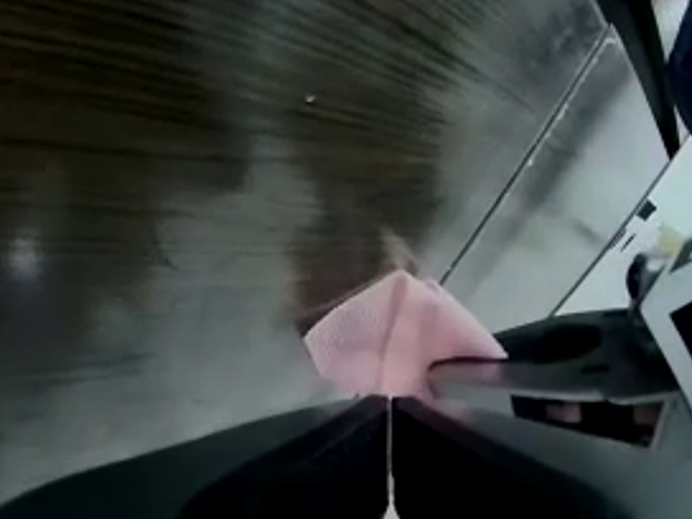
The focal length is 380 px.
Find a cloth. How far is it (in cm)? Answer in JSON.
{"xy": [395, 332], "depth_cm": 20.7}
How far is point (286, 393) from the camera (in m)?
0.201
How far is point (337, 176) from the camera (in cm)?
12.2
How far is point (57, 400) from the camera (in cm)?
10.5
